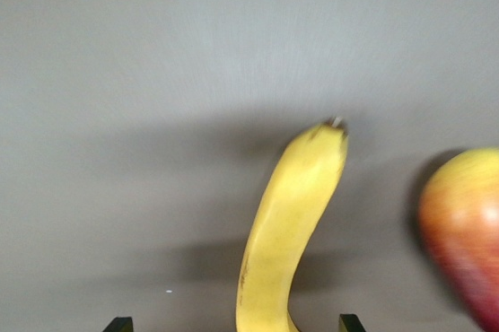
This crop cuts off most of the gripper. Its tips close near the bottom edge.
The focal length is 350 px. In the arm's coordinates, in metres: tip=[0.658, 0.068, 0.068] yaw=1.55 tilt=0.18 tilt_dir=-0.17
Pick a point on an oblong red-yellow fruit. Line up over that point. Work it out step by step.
Oblong red-yellow fruit: at (482, 214)
Going straight down, the gripper lands at: (243, 285)
Gap right in the picture ≈ 0.123 m
Gap up in the picture ≈ 0.045 m
Picture right, in the arm's axes = (cos(yaw), sin(yaw)) = (cos(1.55), sin(1.55)) = (0.021, 1.000)
Picture up, in the arm's axes = (-sin(yaw), cos(yaw)) = (-1.000, 0.021)
Move = gap right × picture right + gap up × picture up = 0.123 × (0.021, 1.000) + 0.045 × (-1.000, 0.021) = (-0.042, 0.124) m
Goal = tip + move = (0.658, 0.068) + (-0.042, 0.124) = (0.616, 0.192) m
Length of the move = √((-0.042)² + 0.124²) = 0.131 m
Lined up to begin with (within 0.02 m)? 0.131 ≥ 0.02, so no
